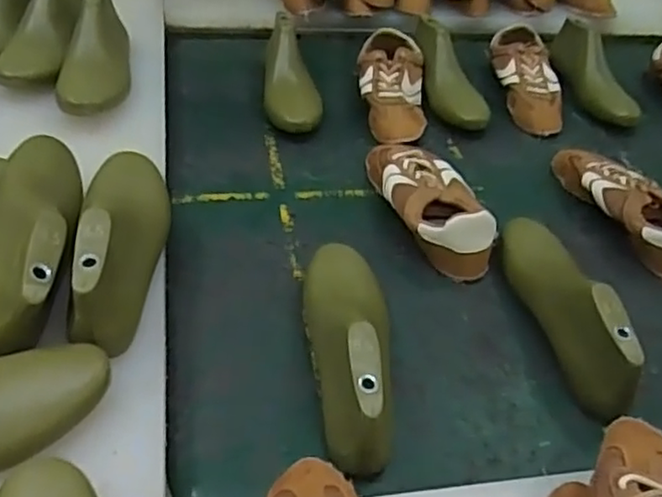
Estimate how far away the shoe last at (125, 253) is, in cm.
60.3
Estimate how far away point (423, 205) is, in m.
0.751
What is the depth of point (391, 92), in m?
0.943
